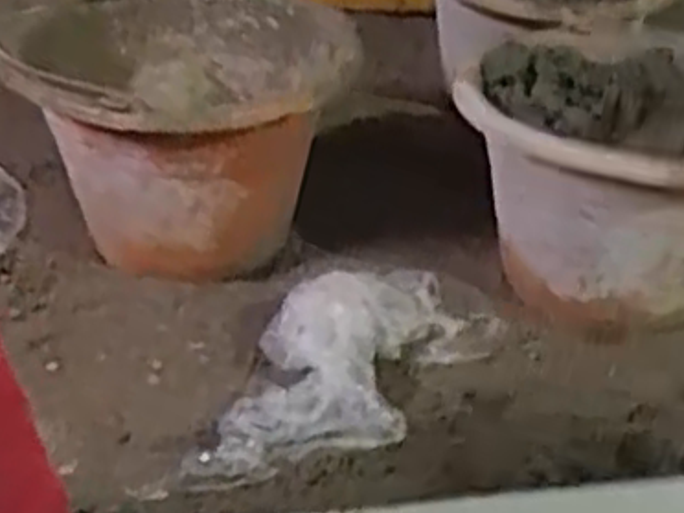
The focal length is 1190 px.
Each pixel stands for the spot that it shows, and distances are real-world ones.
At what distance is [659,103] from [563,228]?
178 mm

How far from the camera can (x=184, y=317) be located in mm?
848

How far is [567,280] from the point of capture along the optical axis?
84.2 cm

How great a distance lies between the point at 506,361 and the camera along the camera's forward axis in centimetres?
81.4

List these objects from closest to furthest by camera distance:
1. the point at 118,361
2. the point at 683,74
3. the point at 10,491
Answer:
the point at 10,491, the point at 118,361, the point at 683,74

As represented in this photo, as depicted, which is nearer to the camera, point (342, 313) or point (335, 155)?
point (342, 313)

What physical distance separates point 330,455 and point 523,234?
0.725 ft

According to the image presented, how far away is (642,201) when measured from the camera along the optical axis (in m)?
0.765

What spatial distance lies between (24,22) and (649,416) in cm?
52.9

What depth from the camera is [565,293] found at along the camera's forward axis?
851 mm

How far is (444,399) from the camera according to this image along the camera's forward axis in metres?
0.788

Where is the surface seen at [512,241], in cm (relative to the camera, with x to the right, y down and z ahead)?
(12.3, -1.1, 86.0)

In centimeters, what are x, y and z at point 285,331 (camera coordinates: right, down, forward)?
(-3.7, 5.0, 79.7)

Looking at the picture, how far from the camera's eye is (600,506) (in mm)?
675

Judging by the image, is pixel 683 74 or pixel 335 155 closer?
pixel 683 74

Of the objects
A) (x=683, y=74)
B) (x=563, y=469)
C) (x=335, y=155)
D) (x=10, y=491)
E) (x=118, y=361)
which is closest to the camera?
(x=10, y=491)

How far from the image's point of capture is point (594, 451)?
0.756m

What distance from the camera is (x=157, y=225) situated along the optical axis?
85.1cm

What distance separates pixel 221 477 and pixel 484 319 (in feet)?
0.793

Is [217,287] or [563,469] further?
[217,287]

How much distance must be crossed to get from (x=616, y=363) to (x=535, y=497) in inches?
7.11

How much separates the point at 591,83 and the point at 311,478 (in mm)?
391

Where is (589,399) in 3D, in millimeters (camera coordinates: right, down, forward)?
(165, 96, 791)
